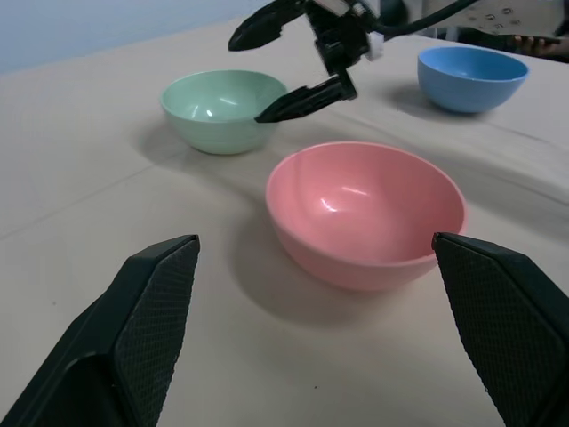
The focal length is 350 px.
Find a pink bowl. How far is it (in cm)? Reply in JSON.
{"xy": [358, 209], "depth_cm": 28.7}
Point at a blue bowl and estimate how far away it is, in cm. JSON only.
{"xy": [459, 79], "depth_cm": 41.3}
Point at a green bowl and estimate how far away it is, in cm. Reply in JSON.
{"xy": [212, 107], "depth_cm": 41.2}
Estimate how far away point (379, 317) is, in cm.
21.6
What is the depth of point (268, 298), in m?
0.228
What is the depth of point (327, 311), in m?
0.220
